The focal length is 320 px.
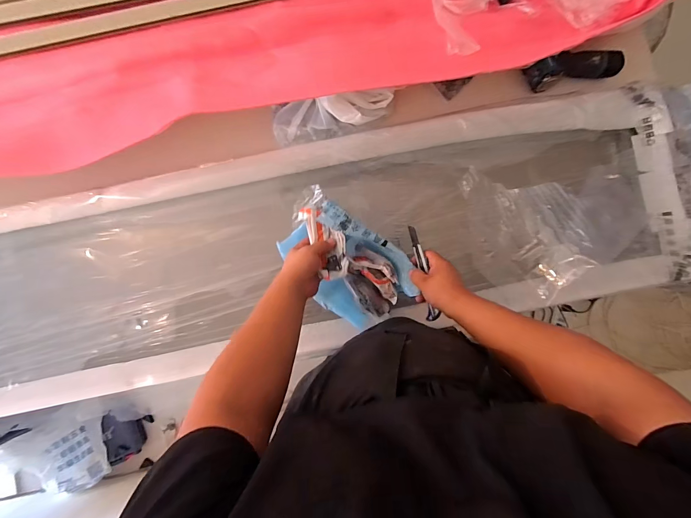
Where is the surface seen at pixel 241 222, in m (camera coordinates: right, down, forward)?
(-0.237, -0.082, 0.730)

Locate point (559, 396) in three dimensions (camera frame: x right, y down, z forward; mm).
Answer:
(249, 160, 375)

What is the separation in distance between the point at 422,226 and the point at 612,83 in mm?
549

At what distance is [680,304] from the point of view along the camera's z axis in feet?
5.146

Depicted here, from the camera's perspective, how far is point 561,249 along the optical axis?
656 millimetres

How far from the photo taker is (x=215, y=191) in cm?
71.7

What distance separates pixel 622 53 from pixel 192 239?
3.528 ft

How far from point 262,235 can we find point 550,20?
2.632 feet

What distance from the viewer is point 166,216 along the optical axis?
2.385ft

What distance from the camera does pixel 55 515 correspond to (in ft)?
4.870

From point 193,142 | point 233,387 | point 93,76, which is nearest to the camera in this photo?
point 233,387

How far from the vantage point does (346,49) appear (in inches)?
29.40

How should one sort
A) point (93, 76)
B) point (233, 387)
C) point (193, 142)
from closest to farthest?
1. point (233, 387)
2. point (193, 142)
3. point (93, 76)

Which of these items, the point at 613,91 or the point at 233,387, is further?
the point at 613,91

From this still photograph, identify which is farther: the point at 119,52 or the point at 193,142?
the point at 119,52

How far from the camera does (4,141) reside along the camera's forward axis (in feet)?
2.531

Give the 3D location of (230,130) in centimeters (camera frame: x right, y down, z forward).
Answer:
(-25.9, -28.8, 72.2)

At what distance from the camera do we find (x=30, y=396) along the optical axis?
76.5cm

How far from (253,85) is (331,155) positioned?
0.248 meters

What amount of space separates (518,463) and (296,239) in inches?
20.35

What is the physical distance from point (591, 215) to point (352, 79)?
22.72 inches

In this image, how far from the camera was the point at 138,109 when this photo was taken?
74.4 cm

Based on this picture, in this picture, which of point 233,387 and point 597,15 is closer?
point 233,387
